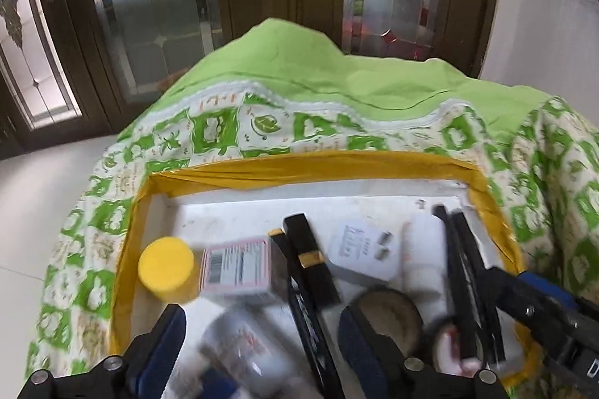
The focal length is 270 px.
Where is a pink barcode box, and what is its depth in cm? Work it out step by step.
Pixel: (238, 269)
Edges: (243, 298), (244, 239)
Size in the image = √((244 − 243)² + (298 − 239)²) = 59 px
True size ≈ 3.6 cm
Distance = focal length × true size ÷ size in the image = 270 × 3.6 ÷ 59 = 16.5 cm
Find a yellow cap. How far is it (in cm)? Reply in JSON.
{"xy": [165, 269], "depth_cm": 17.0}
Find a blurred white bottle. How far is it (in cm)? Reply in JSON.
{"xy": [258, 352], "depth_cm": 14.0}
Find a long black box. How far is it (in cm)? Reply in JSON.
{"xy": [312, 307], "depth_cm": 17.2}
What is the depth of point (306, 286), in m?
0.18
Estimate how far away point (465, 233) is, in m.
0.19
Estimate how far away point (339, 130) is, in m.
0.25
